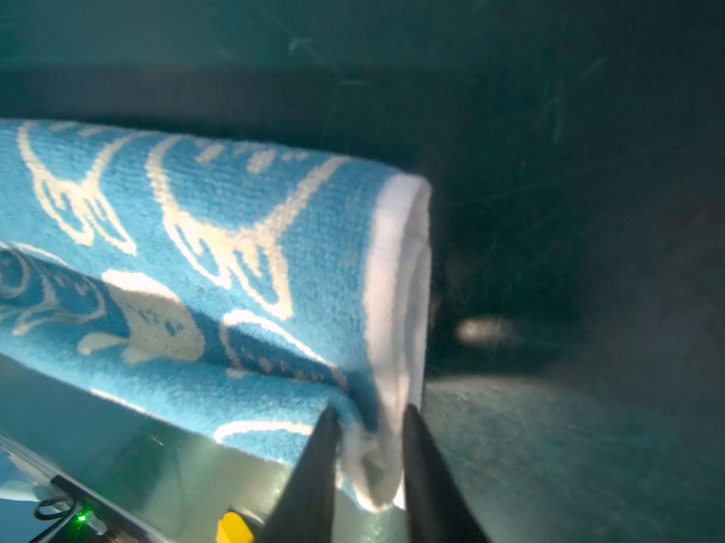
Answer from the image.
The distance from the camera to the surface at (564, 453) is 9.6 centimeters.
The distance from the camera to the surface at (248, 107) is 8.3 centimeters.
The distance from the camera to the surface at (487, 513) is 12.2 centimeters.
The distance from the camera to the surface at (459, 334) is 9.0 centimeters.
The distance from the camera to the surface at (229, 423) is 10.5 centimeters.
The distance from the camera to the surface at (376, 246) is 6.0 centimeters.
